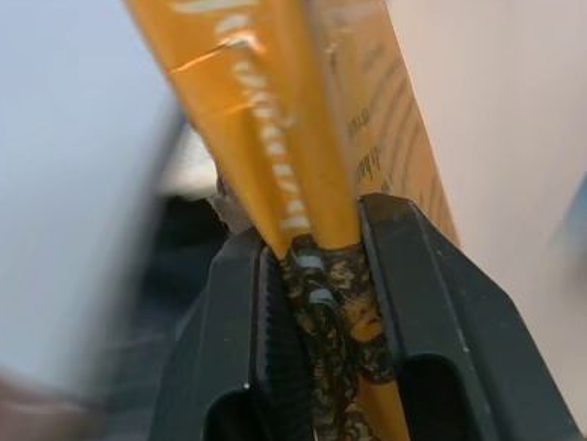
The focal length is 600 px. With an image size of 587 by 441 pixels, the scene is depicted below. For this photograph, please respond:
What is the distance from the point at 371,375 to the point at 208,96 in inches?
1.71

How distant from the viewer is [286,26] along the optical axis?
0.069 metres

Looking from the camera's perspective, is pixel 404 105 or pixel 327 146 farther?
pixel 404 105

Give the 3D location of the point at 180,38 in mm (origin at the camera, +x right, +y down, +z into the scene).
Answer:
(-13, -22, 69)

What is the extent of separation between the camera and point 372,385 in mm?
83

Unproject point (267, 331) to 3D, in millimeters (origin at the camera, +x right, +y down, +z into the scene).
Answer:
(-3, 13, 69)

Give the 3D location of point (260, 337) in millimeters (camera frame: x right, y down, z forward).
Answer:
(-4, 13, 68)

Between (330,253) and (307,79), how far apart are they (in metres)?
0.023

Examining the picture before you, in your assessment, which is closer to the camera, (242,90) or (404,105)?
(242,90)

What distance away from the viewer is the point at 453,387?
2.51 inches

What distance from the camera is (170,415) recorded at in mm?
63

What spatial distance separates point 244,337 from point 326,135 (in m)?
0.026

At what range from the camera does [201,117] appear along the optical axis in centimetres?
7.2

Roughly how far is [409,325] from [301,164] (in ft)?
0.076

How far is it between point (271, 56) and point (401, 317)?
3.3 centimetres

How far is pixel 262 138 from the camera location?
0.239 ft

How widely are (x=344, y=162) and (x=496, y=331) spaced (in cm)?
2.8

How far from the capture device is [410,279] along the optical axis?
0.070m

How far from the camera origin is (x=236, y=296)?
7.3 cm

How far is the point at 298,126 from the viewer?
0.238 feet
